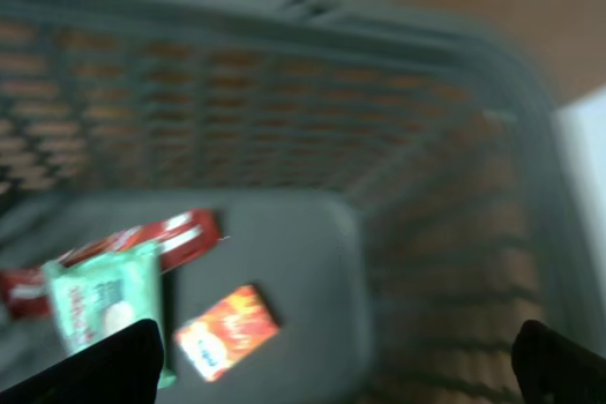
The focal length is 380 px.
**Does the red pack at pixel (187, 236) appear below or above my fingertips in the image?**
above

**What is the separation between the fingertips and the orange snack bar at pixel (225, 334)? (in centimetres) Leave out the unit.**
29.1

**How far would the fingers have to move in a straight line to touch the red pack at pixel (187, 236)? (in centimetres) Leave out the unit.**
30.4

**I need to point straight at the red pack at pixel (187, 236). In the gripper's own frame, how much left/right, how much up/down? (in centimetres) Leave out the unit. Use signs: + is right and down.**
-14.5, 11.2

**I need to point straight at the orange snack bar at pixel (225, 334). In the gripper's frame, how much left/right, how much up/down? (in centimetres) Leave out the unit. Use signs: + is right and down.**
-10.5, 19.0

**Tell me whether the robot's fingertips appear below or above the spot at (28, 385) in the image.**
above

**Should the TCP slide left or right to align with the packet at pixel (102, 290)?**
left

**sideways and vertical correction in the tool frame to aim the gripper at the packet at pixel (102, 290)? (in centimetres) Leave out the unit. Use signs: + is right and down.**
-19.3, 12.2

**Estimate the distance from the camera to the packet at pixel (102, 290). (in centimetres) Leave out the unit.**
30.5

